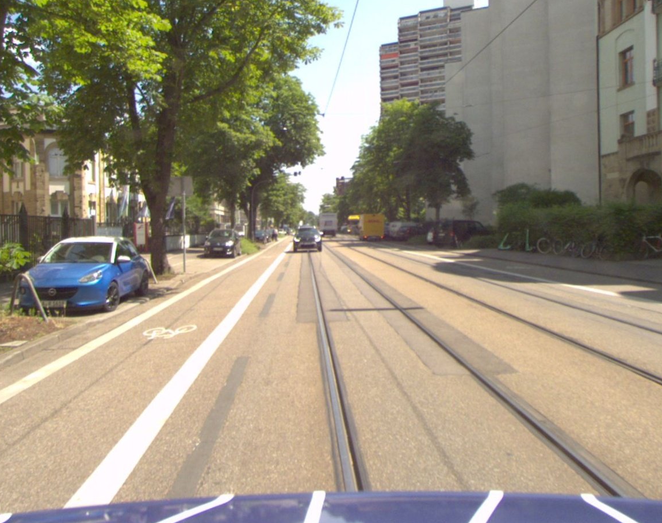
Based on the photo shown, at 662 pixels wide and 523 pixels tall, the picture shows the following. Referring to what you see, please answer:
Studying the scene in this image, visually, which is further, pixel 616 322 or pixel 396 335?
pixel 616 322

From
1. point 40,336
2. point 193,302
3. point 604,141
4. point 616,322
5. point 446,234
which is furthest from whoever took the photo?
point 446,234

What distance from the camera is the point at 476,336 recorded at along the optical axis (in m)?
7.68

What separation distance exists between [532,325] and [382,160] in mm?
51818

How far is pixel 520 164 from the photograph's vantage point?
44617mm

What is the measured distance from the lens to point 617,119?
28885 millimetres

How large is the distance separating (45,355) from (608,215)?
62.4ft

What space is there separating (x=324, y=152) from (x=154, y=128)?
998 inches

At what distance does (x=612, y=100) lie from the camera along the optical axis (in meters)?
29.2

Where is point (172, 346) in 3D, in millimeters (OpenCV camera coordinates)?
(-2336, 1235, 7728)

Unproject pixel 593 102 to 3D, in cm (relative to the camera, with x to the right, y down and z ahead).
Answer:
(1801, -1097, 3575)

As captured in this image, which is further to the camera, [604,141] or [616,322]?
[604,141]

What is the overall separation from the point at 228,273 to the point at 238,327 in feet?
36.8

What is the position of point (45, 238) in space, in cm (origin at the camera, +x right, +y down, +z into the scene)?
(-970, -82, 1751)

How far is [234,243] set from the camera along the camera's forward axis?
28787 mm

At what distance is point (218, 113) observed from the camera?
19964mm

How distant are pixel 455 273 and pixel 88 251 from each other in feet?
36.1

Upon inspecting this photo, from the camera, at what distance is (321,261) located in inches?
938

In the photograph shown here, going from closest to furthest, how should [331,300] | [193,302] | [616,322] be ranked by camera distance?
1. [616,322]
2. [331,300]
3. [193,302]

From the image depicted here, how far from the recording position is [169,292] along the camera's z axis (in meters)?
14.5

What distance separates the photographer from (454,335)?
7.76 metres

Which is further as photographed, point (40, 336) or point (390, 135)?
point (390, 135)

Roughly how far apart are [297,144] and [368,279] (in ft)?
113
